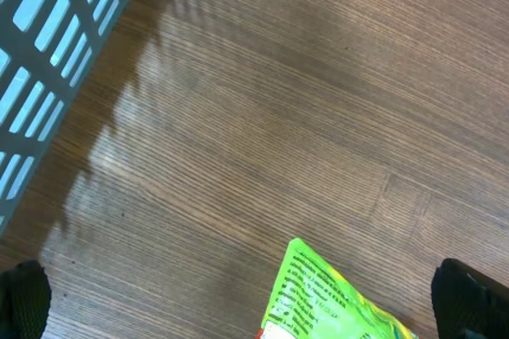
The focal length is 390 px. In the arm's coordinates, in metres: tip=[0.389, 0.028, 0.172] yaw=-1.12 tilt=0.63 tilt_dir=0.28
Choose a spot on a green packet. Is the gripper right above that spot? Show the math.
Green packet: at (322, 321)
Spot straight below the gripper: (211, 233)
Gap right in the picture ~ 0.073 m
Gap up in the picture ~ -0.055 m
Picture right, in the arm's axes = (cos(yaw), sin(yaw)) = (cos(-1.12), sin(-1.12)) = (0.436, -0.900)
Picture up, in the arm's axes = (-sin(yaw), cos(yaw)) = (0.900, 0.436)
Move = gap right * picture right + gap up * picture up = 0.073 * (0.436, -0.900) + (-0.055) * (0.900, 0.436) = (-0.018, -0.090) m
Goal = tip + move = (0.389, 0.028) + (-0.018, -0.090) = (0.371, -0.062) m
Distance to move = sqrt((-0.018)**2 + (-0.090)**2) = 0.092 m
Lined up (within 0.02 m)? 0.092 >= 0.02, so no
